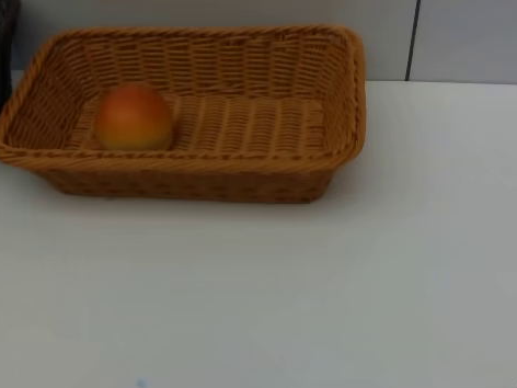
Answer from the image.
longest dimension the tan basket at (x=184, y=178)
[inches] My estimate is 11.8 in.
